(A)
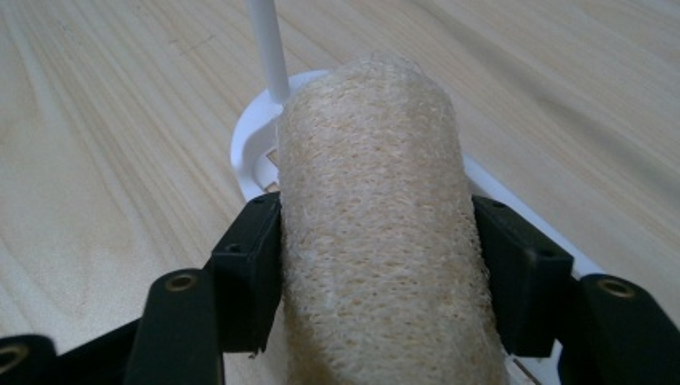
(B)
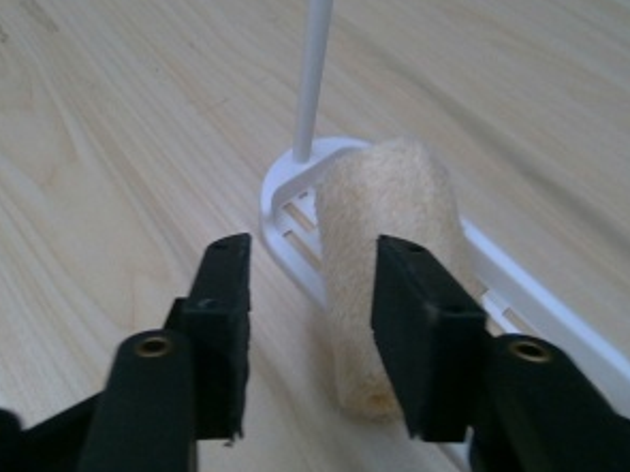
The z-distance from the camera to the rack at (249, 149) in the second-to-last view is 0.123 m.
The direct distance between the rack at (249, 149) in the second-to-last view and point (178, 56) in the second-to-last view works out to 0.072 m.
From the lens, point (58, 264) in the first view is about 0.117 m away.
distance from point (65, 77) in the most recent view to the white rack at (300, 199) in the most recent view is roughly 0.145 m
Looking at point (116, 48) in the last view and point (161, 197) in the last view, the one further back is point (116, 48) in the last view.
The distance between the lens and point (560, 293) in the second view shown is 0.200 m.
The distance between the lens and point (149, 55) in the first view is 0.158 m.
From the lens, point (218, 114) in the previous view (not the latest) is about 0.144 m away.
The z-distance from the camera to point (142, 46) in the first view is 0.161 m.
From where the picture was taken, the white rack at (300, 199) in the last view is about 0.205 m away.
